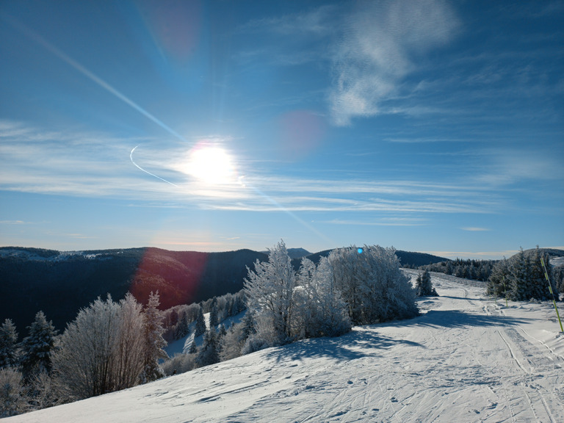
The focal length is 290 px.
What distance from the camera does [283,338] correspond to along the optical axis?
16766 millimetres

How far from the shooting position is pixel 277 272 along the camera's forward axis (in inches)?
720

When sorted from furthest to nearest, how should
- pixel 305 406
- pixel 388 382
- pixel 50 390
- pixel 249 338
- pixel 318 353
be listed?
1. pixel 50 390
2. pixel 249 338
3. pixel 318 353
4. pixel 388 382
5. pixel 305 406

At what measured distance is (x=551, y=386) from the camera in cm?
615

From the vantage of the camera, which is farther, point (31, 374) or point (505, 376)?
point (31, 374)

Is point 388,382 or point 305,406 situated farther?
point 388,382

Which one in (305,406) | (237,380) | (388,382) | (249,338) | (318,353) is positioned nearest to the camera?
(305,406)

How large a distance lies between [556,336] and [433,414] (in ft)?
32.3

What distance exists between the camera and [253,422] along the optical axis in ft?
16.0

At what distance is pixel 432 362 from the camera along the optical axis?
28.5 feet

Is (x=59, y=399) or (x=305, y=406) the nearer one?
(x=305, y=406)

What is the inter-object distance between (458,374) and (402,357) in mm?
2455

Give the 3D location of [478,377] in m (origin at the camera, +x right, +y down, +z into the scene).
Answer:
(4.78, 4.05, 7.04)

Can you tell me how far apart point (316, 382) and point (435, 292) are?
2157 inches

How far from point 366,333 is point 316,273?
5350mm

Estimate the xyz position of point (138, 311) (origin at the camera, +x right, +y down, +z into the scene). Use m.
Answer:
(-11.38, 7.94, 22.92)

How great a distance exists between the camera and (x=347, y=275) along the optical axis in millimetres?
27984

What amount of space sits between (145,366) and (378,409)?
85.6 ft

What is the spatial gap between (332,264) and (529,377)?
2194cm

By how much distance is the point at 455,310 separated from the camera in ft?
87.7

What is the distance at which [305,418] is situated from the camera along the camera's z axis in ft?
16.5

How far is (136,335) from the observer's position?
21.2 metres

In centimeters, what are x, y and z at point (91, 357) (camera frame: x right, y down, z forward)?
(-1166, 892, 1770)
